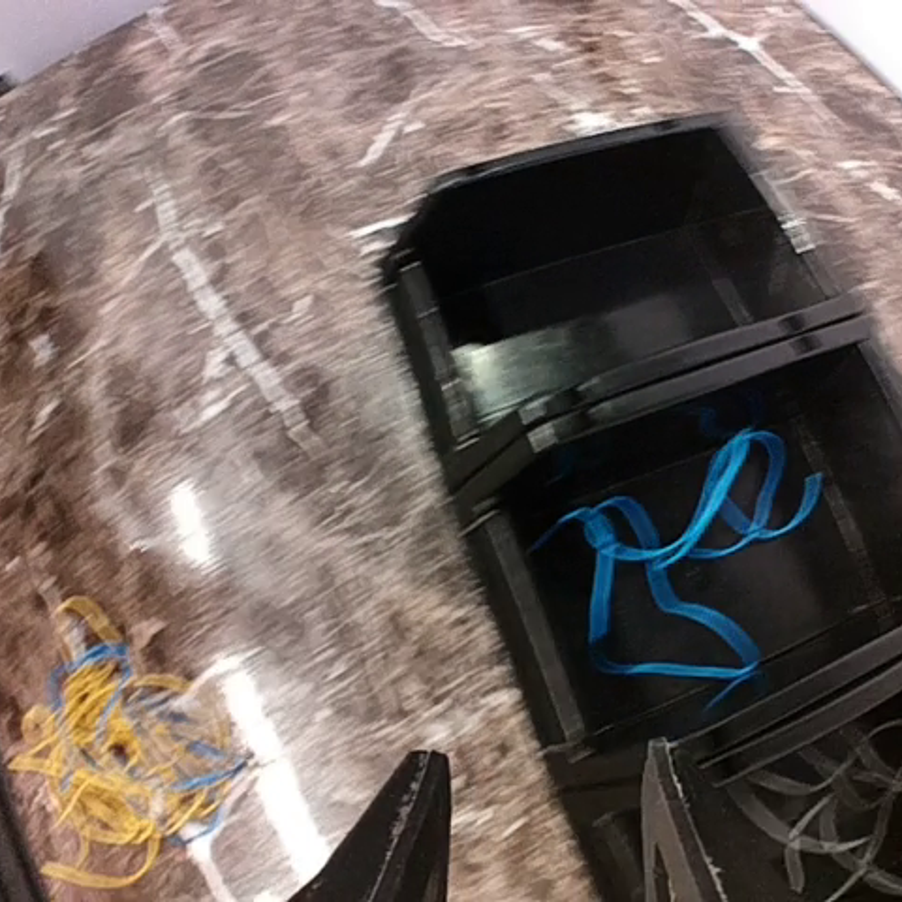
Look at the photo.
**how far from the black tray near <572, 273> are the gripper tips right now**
0.272 m

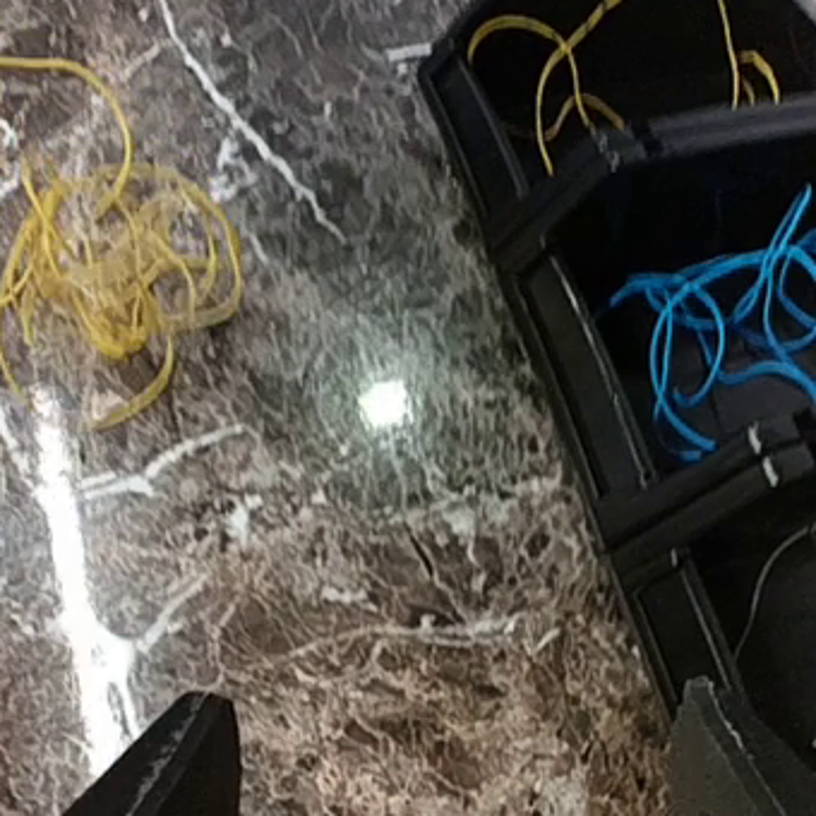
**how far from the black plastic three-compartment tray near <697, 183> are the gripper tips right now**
0.240 m

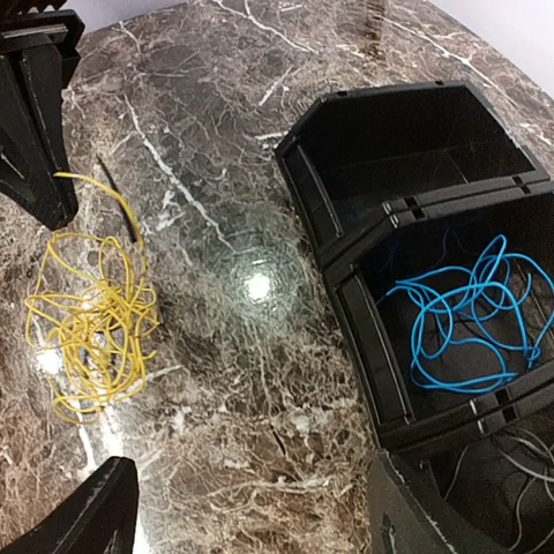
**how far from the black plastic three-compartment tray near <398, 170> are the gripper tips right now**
0.309 m

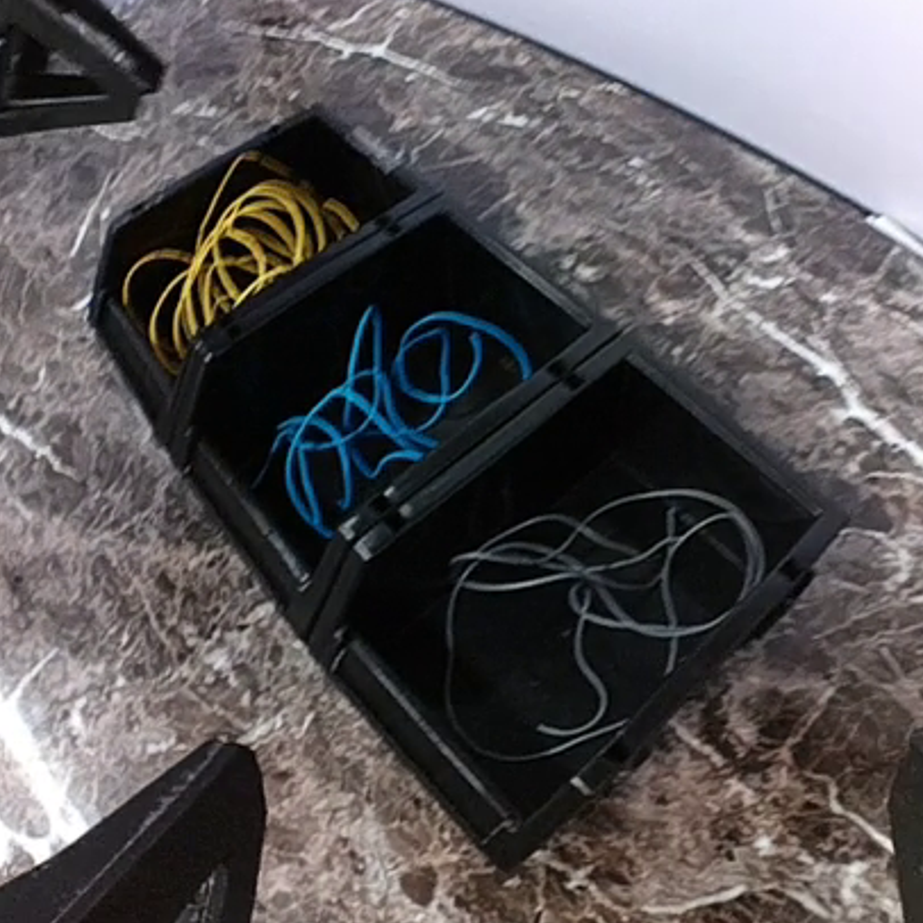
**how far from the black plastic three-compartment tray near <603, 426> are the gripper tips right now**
0.253 m

